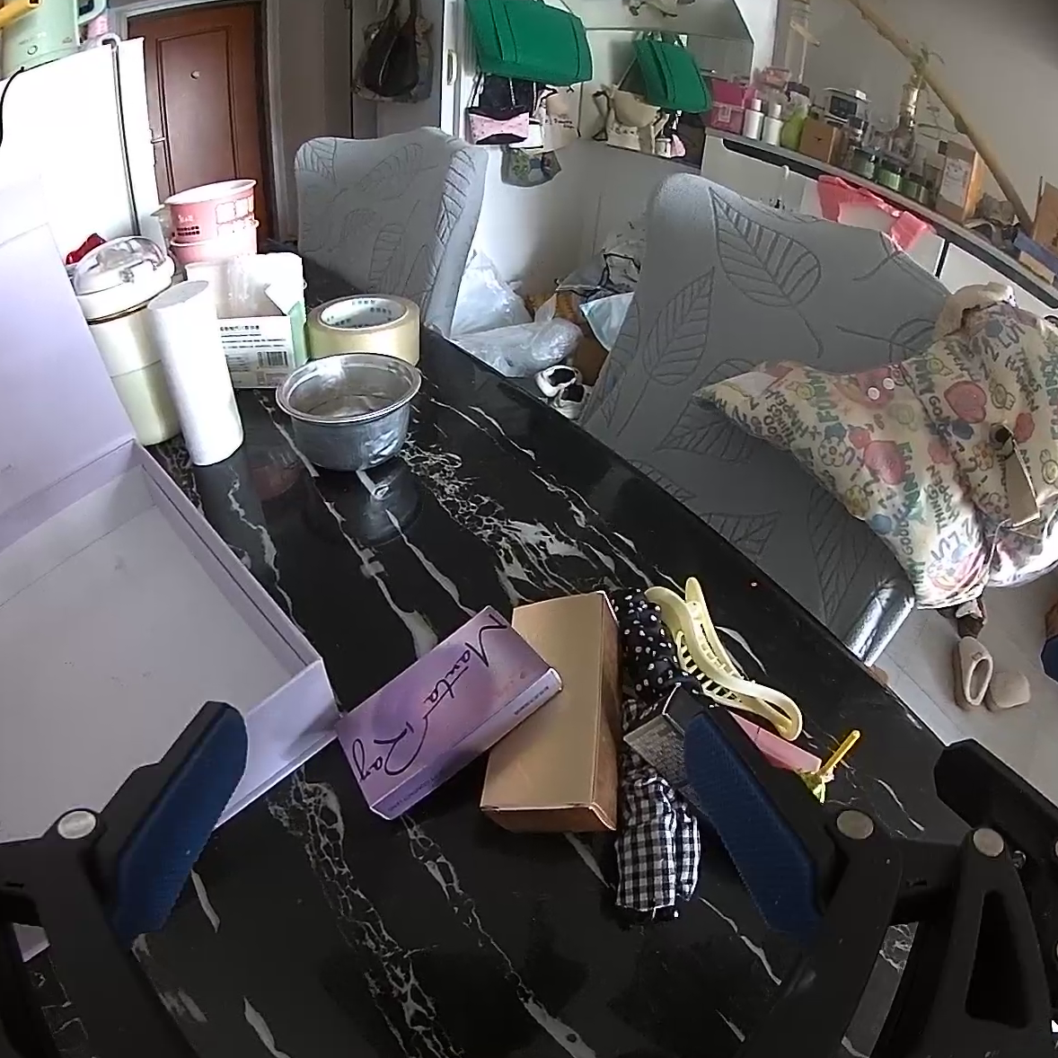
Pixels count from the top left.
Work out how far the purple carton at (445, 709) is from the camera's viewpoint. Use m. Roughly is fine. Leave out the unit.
0.21

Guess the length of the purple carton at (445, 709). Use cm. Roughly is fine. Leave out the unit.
9

